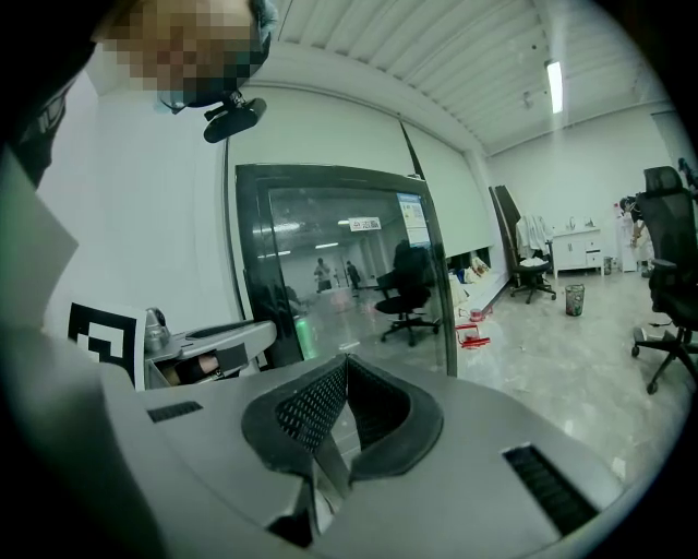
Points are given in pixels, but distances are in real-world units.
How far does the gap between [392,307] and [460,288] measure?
1.404 meters

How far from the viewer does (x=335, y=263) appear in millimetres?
236

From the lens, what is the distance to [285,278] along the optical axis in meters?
0.201

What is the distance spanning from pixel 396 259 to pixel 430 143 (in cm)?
270.2

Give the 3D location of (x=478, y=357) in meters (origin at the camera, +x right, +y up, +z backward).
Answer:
(0.537, -0.339, -0.543)

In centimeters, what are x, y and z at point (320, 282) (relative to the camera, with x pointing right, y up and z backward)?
(-4.0, -0.8, -22.5)

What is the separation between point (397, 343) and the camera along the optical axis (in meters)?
0.287

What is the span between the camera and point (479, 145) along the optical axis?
2.332 meters

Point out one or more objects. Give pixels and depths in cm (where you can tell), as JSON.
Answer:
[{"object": "fridge", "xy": [339, 250], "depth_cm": 24.1}, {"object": "small bin", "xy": [574, 298]}]

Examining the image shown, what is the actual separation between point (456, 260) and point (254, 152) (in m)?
2.593

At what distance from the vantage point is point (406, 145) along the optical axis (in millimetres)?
1597

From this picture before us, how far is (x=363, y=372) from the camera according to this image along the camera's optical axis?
0.089m

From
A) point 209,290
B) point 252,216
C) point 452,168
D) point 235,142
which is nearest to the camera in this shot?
point 252,216

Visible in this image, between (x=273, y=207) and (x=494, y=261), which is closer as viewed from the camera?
(x=273, y=207)

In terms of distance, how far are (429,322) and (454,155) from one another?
3.332 meters

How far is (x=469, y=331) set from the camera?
0.641 meters

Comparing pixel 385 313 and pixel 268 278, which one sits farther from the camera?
pixel 385 313

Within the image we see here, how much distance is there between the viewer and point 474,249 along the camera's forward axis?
82.64 inches
